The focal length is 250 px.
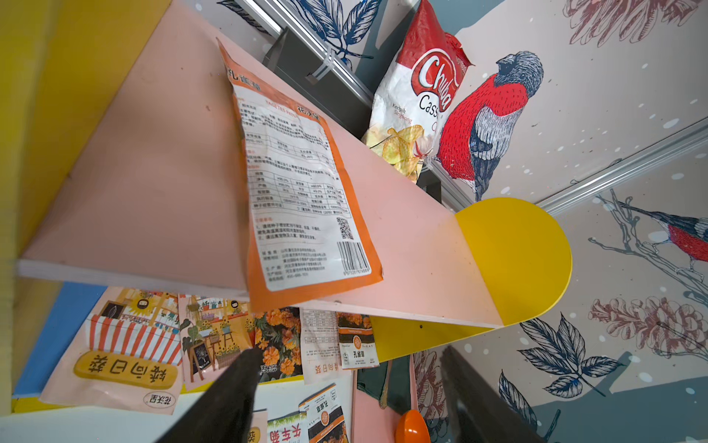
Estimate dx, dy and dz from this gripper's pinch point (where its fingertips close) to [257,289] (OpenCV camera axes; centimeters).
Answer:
(-4.3, -1.8, 2.2)

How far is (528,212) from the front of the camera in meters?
0.408

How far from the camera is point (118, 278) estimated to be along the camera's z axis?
0.084 meters

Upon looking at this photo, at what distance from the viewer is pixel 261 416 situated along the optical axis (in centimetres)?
45.4

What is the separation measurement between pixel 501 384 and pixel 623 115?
0.679 meters

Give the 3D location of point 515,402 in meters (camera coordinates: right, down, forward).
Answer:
(0.437, 0.458, 0.654)

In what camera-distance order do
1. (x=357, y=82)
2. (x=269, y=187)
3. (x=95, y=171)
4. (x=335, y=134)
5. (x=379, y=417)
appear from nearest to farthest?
1. (x=95, y=171)
2. (x=269, y=187)
3. (x=335, y=134)
4. (x=357, y=82)
5. (x=379, y=417)

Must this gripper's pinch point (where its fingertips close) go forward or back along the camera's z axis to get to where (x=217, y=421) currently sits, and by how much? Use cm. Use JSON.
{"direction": "back", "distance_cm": 2.8}

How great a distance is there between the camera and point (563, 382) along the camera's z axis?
1.976 ft

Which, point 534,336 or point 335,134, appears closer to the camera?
point 335,134

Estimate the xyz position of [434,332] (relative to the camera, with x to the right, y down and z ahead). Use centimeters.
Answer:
(15.6, 20.0, 45.7)

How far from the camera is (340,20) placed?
1.194ft

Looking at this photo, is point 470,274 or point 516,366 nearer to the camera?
point 470,274

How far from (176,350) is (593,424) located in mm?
836

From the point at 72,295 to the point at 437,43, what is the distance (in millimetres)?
500

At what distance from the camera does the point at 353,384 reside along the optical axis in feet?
2.074

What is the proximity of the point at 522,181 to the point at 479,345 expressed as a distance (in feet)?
1.544

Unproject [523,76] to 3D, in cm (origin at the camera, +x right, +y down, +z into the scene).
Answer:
(32.3, -24.3, 46.1)

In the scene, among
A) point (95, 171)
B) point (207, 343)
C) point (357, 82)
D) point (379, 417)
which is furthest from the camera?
point (379, 417)

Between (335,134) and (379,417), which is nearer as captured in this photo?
(335,134)

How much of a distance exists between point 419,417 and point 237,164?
0.788 meters

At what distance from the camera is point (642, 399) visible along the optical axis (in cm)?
51.5

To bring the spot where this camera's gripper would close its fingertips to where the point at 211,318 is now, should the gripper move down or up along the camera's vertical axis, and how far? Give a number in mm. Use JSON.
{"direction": "down", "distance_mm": 76}

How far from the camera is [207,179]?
12.5cm

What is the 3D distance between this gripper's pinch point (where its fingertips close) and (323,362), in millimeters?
379

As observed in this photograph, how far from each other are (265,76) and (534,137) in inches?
24.13

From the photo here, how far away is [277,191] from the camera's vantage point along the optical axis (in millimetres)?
153
